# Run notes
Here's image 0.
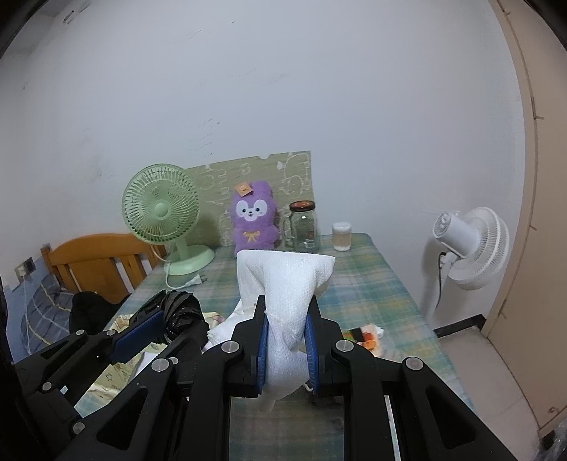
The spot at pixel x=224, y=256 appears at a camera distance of 0.70 meters.
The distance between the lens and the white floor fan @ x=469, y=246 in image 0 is 0.54 meters.
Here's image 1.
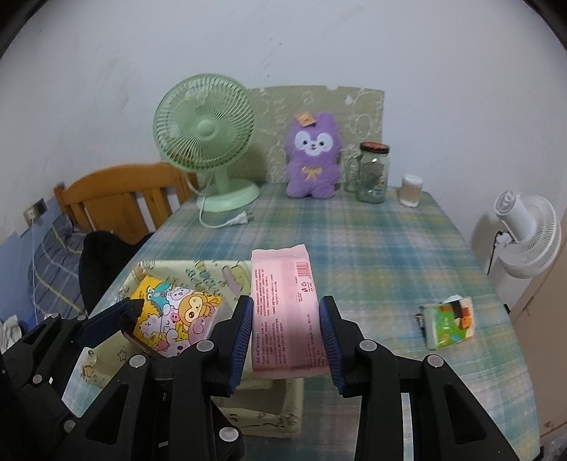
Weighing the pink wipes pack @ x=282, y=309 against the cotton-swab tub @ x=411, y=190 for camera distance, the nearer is the pink wipes pack.
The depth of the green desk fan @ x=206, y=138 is 0.40 meters.
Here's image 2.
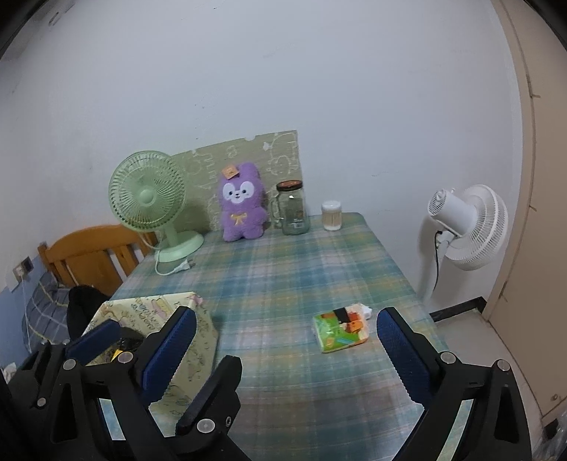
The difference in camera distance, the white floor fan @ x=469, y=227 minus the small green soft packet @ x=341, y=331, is 0.25 meters.
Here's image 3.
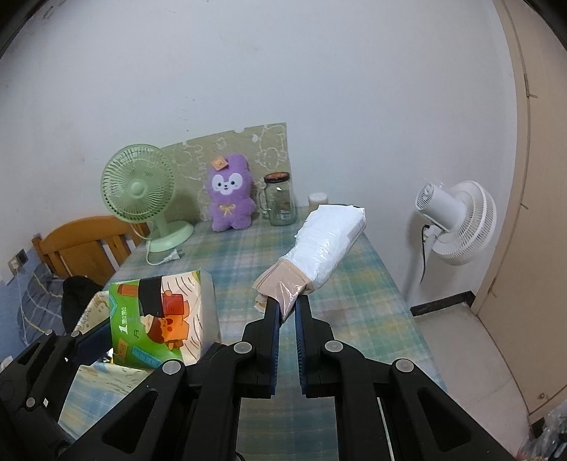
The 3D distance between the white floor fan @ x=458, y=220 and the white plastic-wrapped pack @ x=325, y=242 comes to 0.66 meters.
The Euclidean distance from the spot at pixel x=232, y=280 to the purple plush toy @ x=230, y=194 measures 0.27 meters.
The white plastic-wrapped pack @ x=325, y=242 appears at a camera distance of 0.14 meters.
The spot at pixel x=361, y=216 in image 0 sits 0.73 meters from the camera.
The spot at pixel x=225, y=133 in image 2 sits 0.63 meters from the camera.
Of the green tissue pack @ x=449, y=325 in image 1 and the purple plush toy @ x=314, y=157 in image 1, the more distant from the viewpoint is the purple plush toy.
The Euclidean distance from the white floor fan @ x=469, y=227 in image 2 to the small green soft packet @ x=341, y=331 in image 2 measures 0.57 meters.
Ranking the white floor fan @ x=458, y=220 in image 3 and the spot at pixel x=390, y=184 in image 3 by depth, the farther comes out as the spot at pixel x=390, y=184 in image 3.
